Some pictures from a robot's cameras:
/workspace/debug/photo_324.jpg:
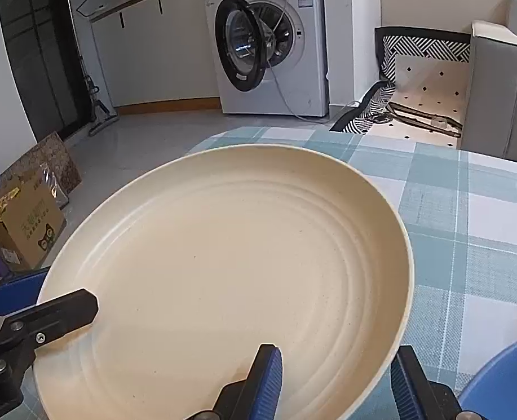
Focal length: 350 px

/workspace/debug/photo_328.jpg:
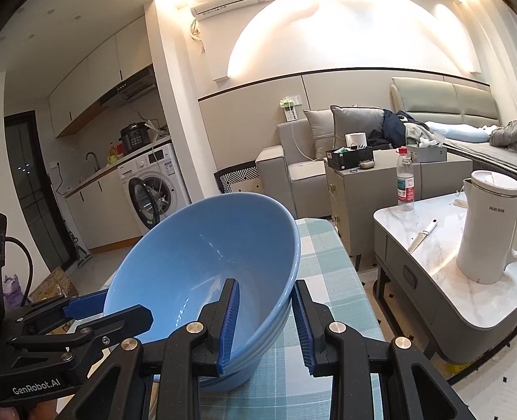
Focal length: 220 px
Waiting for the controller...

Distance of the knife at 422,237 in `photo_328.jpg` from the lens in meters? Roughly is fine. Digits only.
0.50
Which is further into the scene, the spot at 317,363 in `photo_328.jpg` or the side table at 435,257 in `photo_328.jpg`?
side table at 435,257 in `photo_328.jpg`
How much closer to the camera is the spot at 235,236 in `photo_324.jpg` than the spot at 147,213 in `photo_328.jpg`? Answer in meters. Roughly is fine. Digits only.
1.57
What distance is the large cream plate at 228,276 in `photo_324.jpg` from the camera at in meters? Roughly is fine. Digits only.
0.18
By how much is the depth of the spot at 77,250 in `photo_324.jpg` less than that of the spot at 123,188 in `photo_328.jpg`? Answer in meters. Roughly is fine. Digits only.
1.56
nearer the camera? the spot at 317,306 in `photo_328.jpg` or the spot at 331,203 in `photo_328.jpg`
spot at 317,306 in `photo_328.jpg`
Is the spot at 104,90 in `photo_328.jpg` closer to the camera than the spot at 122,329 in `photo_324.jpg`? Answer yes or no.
No.
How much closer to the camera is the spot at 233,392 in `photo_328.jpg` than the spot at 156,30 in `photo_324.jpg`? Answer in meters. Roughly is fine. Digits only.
1.74
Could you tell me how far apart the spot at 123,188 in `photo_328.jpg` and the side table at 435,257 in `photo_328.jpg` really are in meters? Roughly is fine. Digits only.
2.16
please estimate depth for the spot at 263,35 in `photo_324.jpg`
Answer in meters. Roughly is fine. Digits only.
1.31
